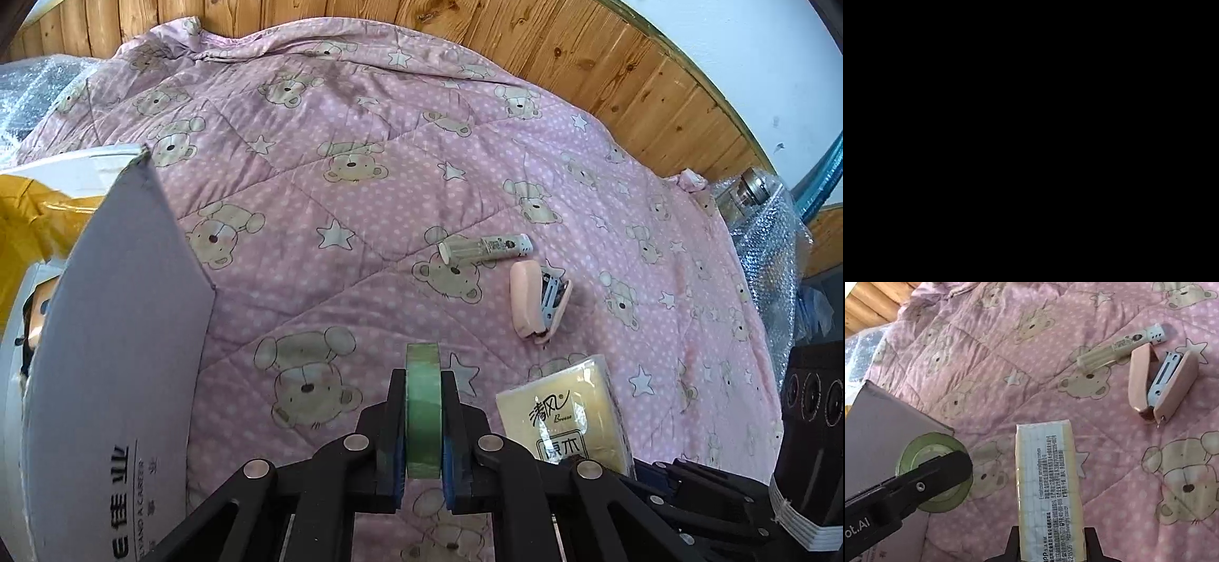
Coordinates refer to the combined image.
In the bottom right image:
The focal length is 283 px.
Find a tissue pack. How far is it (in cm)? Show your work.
Location: (1050, 507)
Opposite edges: (1019, 517), (1082, 512)
Apparent size = sqrt((1082 - 1019)**2 + (517 - 512)**2) = 63 px
Real size ~ 2.3 cm
Distance = focal length * real size / apparent size = 283 * 2.3 / 63 = 10.3 cm
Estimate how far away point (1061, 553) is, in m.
0.097
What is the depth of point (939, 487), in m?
0.146
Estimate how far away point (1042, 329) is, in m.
0.298
